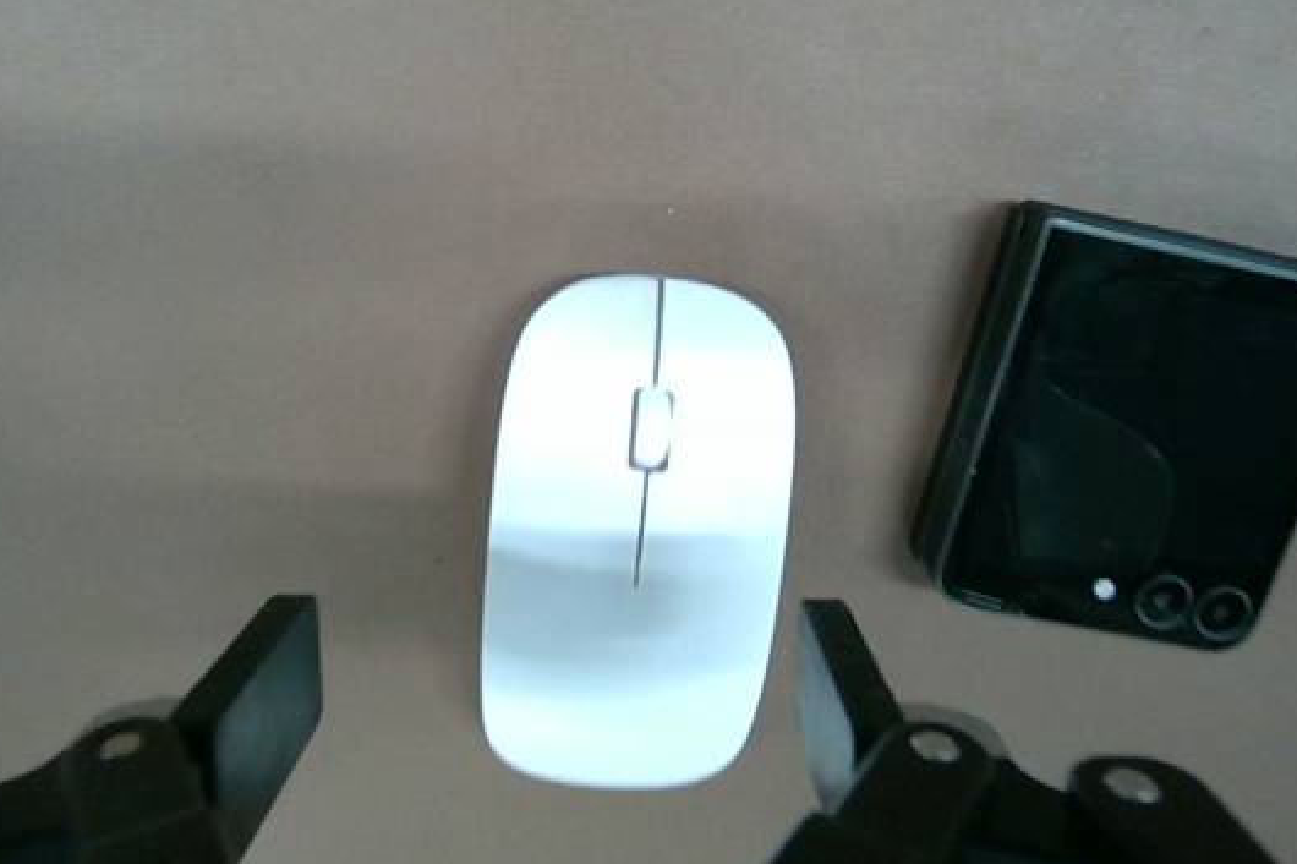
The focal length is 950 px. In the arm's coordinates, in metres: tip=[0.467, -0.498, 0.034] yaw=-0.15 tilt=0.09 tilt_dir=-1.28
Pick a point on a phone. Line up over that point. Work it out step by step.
Phone: pixel (1148, 451)
Spot straight below the gripper: (559, 628)
Offset right in the picture ≈ 0.116 m
Offset up in the picture ≈ 0.029 m
Picture right, in the arm's axes = (cos(yaw), sin(yaw)) = (cos(-0.15), sin(-0.15)) = (0.989, -0.149)
Picture up, in the arm's axes = (-sin(yaw), cos(yaw)) = (0.149, 0.989)
Move = offset right * picture right + offset up * picture up = 0.116 * (0.989, -0.149) + 0.029 * (0.149, 0.989) = (0.119, 0.011) m
New position = tip + move = (0.467, -0.498) + (0.119, 0.011) = (0.586, -0.487) m
Distance to move = sqrt(0.119^2 + 0.011^2) = 0.120 m
Lined up already (within 0.02 m)? 0.120 >= 0.02, so no
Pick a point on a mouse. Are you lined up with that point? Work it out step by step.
Mouse: pixel (639, 534)
Spot straight below the gripper: (559, 628)
Offset right in the picture ≈ 0.015 m
Offset up in the picture ≈ 0.019 m
Picture right, in the arm's axes = (cos(yaw), sin(yaw)) = (cos(-0.15), sin(-0.15)) = (0.989, -0.149)
Picture up, in the arm's axes = (-sin(yaw), cos(yaw)) = (0.149, 0.989)
Move = offset right * picture right + offset up * picture up = 0.015 * (0.989, -0.149) + 0.019 * (0.149, 0.989) = (0.018, 0.017) m
New position = tip + move = (0.467, -0.498) + (0.018, 0.017) = (0.485, -0.481) m
Distance to move = sqrt(0.018^2 + 0.017^2) = 0.025 m
Lined up (within 0.02 m)? 0.025 >= 0.02, so no
